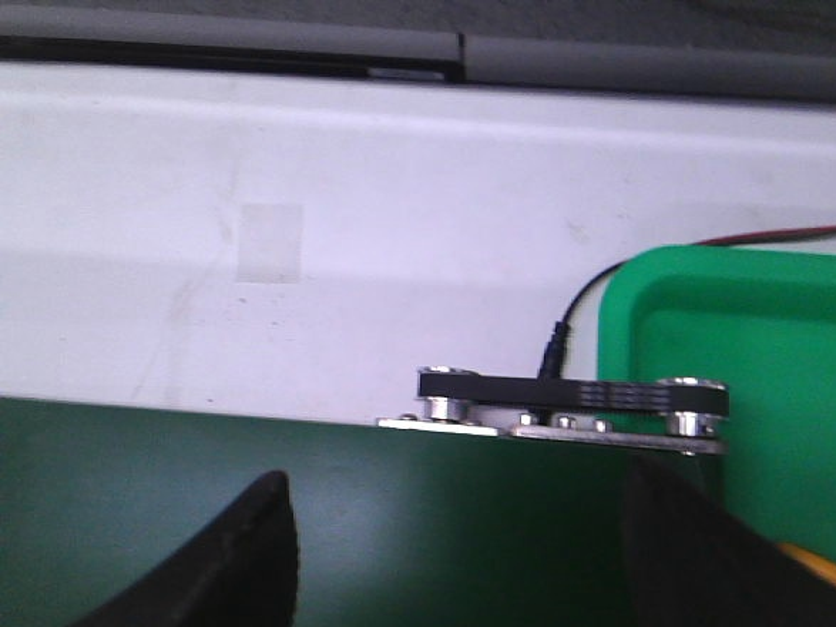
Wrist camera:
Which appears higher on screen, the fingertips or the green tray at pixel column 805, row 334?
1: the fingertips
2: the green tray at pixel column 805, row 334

2

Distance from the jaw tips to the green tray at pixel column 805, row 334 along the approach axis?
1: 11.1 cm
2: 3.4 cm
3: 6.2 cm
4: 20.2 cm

4

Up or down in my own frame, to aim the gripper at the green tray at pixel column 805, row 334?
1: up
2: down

2

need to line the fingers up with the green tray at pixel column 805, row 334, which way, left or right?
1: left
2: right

2

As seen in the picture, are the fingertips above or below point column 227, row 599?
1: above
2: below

1

